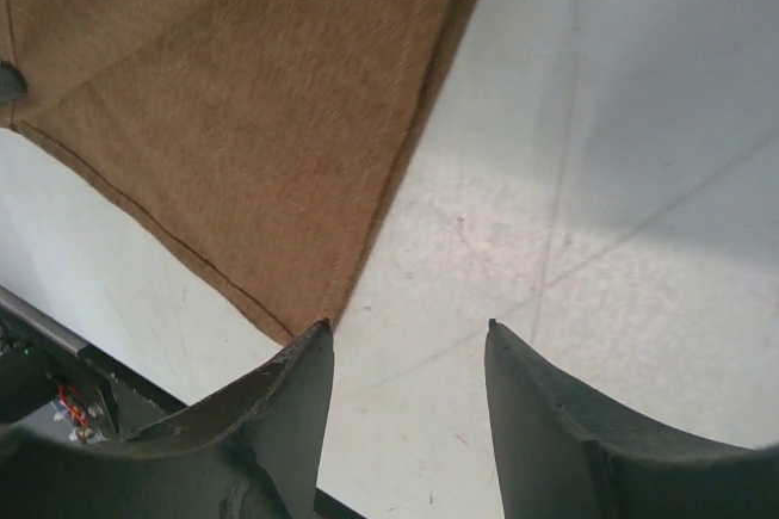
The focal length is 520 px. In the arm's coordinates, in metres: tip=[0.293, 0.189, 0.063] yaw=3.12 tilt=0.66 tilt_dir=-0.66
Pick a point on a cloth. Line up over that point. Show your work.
Cloth: at (228, 100)
Going straight down, the gripper lands at: (484, 257)
Error right in the image ≈ -0.116 m
Error up in the image ≈ 0.045 m
Image right, in the arm's axes = (cos(yaw), sin(yaw)) = (cos(3.12), sin(3.12)) = (-1.000, 0.022)
Image up, in the arm's axes = (-sin(yaw), cos(yaw)) = (-0.022, -1.000)
Move = error right * image right + error up * image up = -0.116 * (-1.000, 0.022) + 0.045 * (-0.022, -1.000) = (0.115, -0.048) m
Target = tip + move = (0.293, 0.189) + (0.115, -0.048) = (0.408, 0.141) m
Distance to move = sqrt(0.115^2 + (-0.048)^2) = 0.125 m
Already lined up (within 0.02 m)? 0.125 >= 0.02, so no
